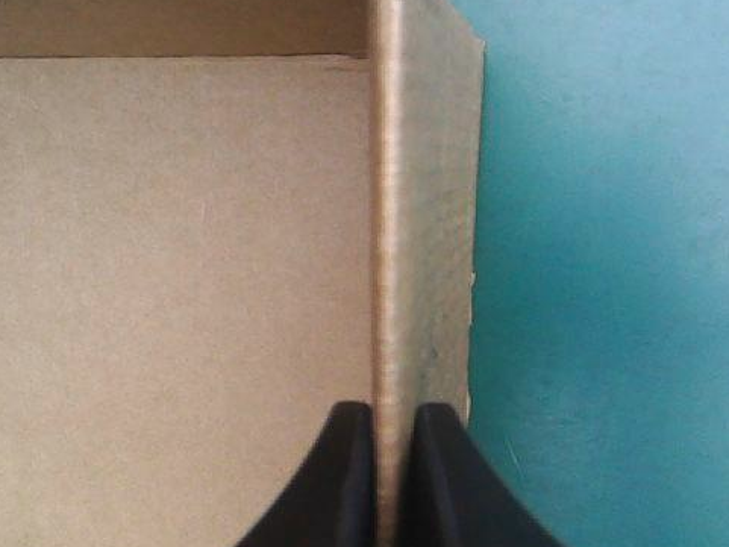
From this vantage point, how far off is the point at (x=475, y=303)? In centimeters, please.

19 centimeters

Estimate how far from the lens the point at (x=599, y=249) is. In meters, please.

0.18 meters

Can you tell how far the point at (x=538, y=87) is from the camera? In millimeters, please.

181 millimeters

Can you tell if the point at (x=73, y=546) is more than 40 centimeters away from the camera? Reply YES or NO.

NO

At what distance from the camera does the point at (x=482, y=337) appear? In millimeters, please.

194 millimeters

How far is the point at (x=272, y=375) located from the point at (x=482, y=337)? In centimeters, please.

6 centimeters

